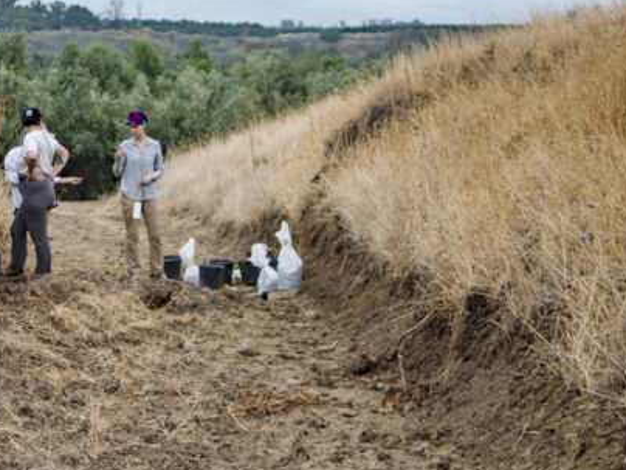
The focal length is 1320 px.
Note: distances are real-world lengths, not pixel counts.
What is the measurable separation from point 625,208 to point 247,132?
73.1 ft

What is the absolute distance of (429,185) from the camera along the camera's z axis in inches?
537

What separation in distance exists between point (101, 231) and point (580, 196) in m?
14.5

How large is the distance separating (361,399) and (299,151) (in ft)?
44.2

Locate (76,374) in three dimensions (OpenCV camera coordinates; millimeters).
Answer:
(-1820, 1082, 10111)

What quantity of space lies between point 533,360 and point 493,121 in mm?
6542

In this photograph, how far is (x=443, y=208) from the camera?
1263cm

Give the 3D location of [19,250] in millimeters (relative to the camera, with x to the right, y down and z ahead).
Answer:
(-3225, 181, 14297)

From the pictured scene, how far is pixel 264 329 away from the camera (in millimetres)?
13270

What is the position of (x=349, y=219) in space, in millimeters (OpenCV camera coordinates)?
(416, -186, 15757)

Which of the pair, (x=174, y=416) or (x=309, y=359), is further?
(x=309, y=359)

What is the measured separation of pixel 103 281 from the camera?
1490cm

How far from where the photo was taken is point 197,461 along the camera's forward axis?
8.39m

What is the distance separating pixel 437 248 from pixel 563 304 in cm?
269

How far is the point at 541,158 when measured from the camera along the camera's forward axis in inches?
480

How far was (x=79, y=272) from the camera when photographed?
50.5 feet

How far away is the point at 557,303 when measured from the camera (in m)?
9.28

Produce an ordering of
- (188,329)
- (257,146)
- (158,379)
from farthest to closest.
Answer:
(257,146)
(188,329)
(158,379)

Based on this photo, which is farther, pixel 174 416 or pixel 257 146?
pixel 257 146

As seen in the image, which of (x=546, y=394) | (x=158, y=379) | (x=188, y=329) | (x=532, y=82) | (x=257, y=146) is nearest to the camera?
(x=546, y=394)

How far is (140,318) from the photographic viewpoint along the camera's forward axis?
502 inches

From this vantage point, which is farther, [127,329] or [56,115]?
[56,115]

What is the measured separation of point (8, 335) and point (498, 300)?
13.1 feet
